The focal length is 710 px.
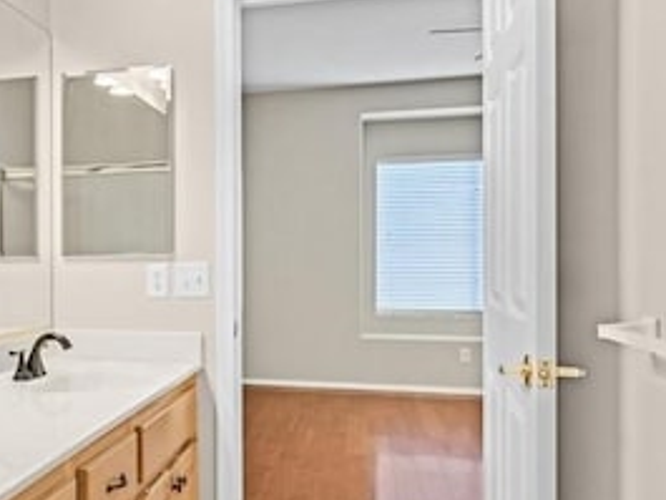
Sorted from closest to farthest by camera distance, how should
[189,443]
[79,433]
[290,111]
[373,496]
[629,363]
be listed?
[79,433] < [629,363] < [189,443] < [373,496] < [290,111]

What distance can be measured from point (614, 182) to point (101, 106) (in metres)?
1.56

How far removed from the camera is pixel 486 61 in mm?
2270

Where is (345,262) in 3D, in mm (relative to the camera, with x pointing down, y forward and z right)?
(108, 6003, 42)

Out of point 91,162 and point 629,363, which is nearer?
point 629,363

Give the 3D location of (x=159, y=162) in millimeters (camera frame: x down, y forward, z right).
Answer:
(-300, 2340, -597)

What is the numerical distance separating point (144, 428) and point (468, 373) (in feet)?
14.9

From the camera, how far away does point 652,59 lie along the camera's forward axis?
4.72 ft

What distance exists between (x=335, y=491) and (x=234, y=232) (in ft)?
5.89

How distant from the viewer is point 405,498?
355 centimetres

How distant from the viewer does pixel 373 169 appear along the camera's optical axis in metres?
6.01

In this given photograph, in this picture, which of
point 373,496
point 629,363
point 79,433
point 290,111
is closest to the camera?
point 79,433

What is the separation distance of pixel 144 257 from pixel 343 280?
373 centimetres

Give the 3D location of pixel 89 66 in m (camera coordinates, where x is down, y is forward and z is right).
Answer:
(-0.64, 2.35, -0.85)

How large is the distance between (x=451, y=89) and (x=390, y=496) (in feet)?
11.1

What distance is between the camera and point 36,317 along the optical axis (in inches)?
87.1

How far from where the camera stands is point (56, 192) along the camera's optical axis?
2.33 meters

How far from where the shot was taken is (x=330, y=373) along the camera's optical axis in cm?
596

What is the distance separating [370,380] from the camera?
235 inches

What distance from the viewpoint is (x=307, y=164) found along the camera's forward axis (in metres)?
5.99

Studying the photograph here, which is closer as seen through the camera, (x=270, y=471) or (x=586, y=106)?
(x=586, y=106)

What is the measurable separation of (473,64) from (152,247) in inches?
146

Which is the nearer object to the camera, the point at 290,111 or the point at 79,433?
the point at 79,433
